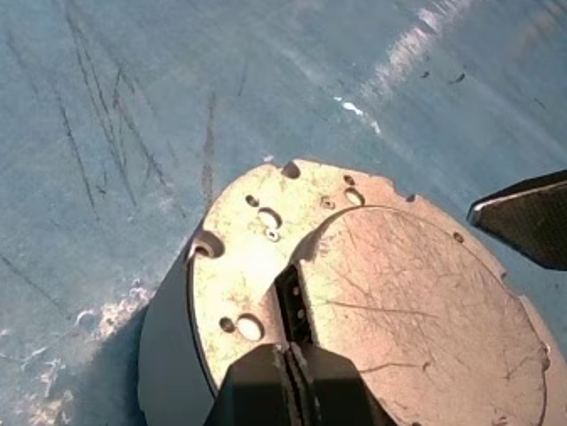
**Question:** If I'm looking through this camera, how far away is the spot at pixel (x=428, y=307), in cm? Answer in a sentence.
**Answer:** Looking through the camera, the spot at pixel (x=428, y=307) is about 12.8 cm away.

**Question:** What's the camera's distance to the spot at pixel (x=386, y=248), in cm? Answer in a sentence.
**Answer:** Looking through the camera, the spot at pixel (x=386, y=248) is about 13.3 cm away.

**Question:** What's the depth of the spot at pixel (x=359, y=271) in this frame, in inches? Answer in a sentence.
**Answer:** The camera sees the spot at pixel (x=359, y=271) at a depth of 4.9 in.

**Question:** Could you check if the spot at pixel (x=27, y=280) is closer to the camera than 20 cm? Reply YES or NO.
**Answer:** YES.

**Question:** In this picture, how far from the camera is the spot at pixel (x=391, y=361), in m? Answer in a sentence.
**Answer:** The spot at pixel (x=391, y=361) appears at a camera distance of 0.114 m.

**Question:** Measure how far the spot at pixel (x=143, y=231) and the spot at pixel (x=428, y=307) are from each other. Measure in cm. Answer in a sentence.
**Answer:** The distance of the spot at pixel (x=143, y=231) from the spot at pixel (x=428, y=307) is about 7.5 cm.

